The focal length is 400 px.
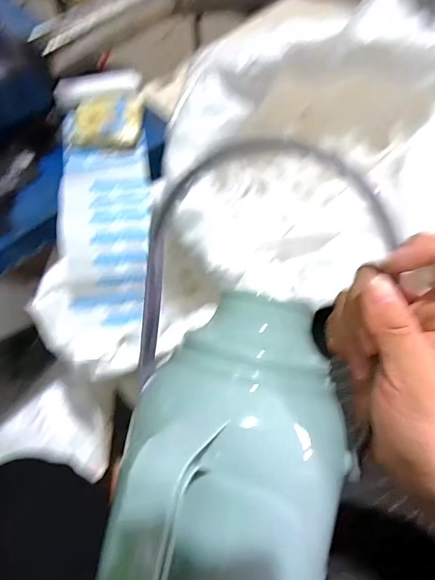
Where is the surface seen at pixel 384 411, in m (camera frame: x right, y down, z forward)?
(0.088, 0.063, 0.209)

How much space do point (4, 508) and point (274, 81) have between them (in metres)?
0.598

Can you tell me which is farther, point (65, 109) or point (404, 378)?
point (65, 109)

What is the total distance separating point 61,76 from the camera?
60.6 cm

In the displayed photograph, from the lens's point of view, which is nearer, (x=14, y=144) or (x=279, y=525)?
(x=279, y=525)

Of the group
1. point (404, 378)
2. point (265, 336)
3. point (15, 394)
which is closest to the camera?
point (404, 378)

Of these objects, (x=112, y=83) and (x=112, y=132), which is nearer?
(x=112, y=132)

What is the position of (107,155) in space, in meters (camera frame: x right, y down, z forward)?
(-0.159, -0.194, 0.578)

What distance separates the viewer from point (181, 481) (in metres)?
0.174

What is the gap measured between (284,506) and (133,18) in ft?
2.305

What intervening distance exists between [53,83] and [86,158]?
0.449 feet

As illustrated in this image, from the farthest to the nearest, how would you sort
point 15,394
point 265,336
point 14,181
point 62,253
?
1. point 15,394
2. point 14,181
3. point 62,253
4. point 265,336

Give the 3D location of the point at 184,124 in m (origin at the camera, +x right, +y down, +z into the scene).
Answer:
(-0.039, -0.197, 0.475)

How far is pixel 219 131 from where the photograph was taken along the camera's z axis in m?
0.473

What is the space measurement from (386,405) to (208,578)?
0.423ft

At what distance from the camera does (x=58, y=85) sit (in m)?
0.603

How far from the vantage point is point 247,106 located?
19.84 inches

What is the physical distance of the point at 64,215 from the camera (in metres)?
0.498

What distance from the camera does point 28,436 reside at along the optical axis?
795 mm

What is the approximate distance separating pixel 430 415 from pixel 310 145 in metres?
0.442

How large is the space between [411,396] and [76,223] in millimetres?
424

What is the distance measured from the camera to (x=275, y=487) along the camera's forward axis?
0.211m

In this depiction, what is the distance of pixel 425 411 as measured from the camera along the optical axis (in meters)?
0.198
